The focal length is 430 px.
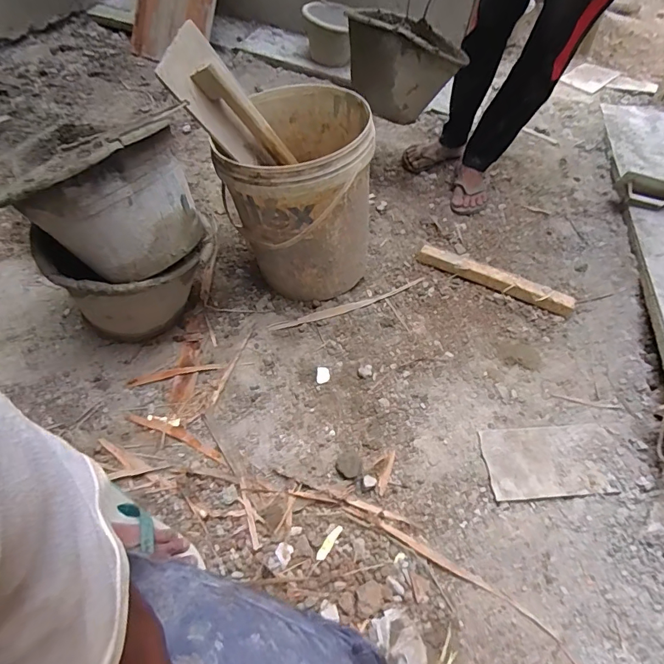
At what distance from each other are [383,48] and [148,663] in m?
1.369

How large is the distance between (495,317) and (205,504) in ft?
2.668

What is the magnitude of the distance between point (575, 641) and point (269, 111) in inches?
44.50

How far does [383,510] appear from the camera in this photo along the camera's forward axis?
0.757m

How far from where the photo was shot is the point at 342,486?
76.8 cm

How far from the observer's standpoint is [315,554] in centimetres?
69.2

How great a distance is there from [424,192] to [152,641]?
53.98 inches

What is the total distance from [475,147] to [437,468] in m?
1.049

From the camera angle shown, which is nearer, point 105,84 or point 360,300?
point 360,300

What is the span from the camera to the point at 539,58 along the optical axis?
117.5cm

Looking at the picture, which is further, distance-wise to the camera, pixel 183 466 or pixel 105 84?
pixel 105 84

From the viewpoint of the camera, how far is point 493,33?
1.273 metres

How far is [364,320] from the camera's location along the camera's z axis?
40.87 inches

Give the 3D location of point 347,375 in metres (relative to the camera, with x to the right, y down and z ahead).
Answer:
(0.033, 0.094, 0.935)

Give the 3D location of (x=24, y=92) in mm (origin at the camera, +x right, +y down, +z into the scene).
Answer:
(-1127, -879, 1589)

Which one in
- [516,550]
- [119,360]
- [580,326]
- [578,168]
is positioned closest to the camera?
[516,550]

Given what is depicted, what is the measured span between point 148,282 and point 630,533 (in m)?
0.940

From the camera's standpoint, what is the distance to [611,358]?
103.9cm

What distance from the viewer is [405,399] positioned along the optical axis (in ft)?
3.000

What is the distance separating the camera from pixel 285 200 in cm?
80.4

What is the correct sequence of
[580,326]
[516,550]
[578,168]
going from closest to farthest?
[516,550], [580,326], [578,168]

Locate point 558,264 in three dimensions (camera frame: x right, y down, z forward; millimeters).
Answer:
(665, -199, 1271)
